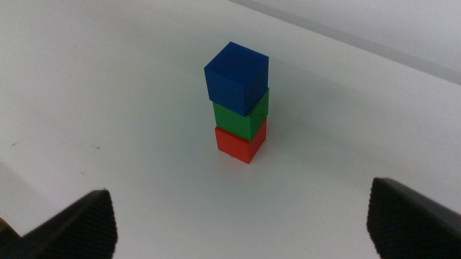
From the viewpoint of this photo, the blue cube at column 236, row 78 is 331 mm away.
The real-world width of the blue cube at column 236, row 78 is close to 72 mm.
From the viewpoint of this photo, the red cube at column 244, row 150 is 421 mm away.
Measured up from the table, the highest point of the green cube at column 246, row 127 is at 90 mm.
